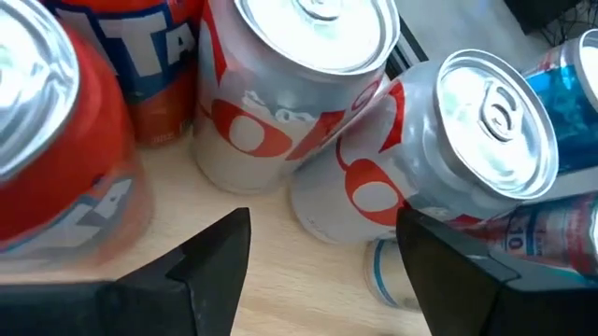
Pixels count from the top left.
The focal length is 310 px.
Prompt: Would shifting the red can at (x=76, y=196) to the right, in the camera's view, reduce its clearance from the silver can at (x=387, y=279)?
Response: Yes.

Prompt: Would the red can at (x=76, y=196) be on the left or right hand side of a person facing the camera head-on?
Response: Right.

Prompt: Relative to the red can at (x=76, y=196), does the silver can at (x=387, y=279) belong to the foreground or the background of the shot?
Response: The background.

